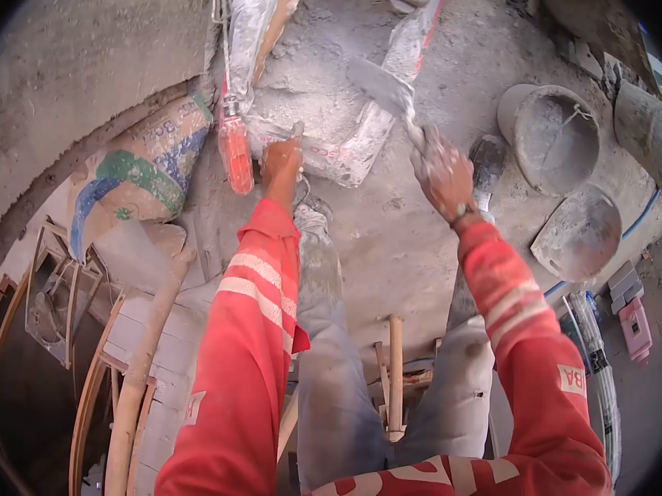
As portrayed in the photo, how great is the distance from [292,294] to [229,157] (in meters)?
0.323

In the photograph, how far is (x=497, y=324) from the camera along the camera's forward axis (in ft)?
0.922

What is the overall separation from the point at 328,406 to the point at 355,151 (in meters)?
0.517

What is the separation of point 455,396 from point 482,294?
23.0cm

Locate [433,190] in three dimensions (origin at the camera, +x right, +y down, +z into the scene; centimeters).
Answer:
(15.5, -8.7, 35.6)

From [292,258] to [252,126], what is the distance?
32.6cm

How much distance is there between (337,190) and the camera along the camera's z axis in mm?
730

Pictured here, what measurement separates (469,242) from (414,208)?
46.2 centimetres

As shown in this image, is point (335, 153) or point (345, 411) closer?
point (345, 411)

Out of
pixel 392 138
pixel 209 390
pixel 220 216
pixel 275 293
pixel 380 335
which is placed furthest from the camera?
pixel 380 335

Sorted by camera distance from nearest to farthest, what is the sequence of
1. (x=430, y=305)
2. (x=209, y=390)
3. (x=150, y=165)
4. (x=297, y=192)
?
(x=209, y=390)
(x=150, y=165)
(x=297, y=192)
(x=430, y=305)

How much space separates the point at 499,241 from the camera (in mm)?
298

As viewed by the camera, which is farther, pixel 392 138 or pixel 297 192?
pixel 297 192

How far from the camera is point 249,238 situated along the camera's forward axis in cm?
30.0

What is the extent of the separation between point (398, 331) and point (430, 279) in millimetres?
304

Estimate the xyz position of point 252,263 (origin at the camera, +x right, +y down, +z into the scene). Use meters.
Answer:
(-0.087, 0.016, 0.272)

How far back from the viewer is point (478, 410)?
34.7 cm

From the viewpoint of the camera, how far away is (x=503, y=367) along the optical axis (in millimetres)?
259

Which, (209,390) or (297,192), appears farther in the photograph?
(297,192)

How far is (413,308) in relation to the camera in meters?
1.179

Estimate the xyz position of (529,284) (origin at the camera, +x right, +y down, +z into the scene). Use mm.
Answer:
(265, 47, 258)

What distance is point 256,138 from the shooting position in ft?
1.608

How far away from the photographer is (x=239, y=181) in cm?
47.9
